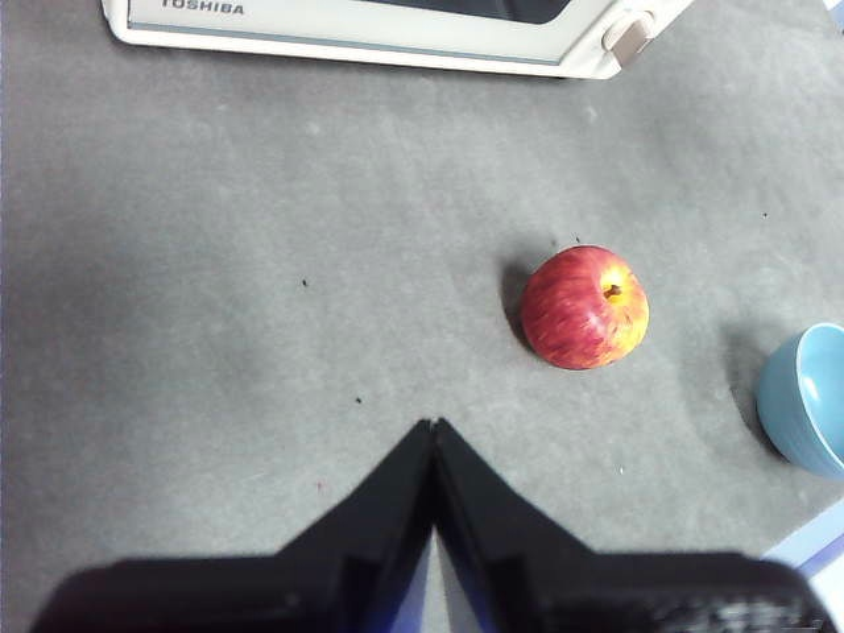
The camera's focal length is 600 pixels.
> check: width of the apple < 0.06m?
[A] Yes
[B] No
[B] No
> Tell me the distance from the camera to the apple.
[A] 0.353m
[B] 0.671m
[A] 0.353m
